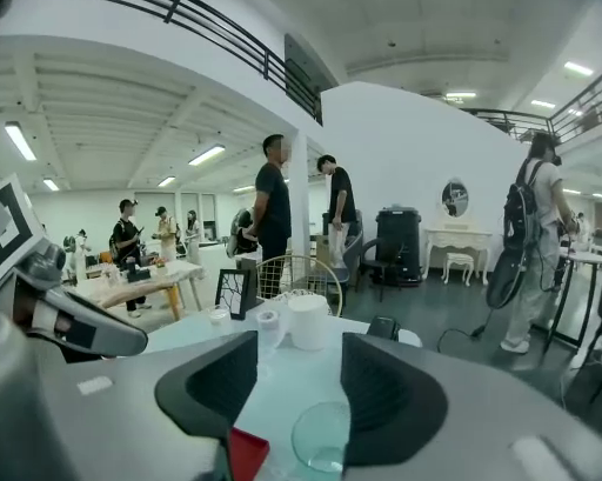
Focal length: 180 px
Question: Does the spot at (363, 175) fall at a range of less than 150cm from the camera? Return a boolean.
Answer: false

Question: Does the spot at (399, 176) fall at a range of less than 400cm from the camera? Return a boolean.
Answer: true

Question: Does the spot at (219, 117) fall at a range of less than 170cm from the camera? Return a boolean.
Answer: false

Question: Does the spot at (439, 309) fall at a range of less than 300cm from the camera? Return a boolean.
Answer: true

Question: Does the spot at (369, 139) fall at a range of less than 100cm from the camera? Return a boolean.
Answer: false

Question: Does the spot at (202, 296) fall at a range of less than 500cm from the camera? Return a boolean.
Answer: true

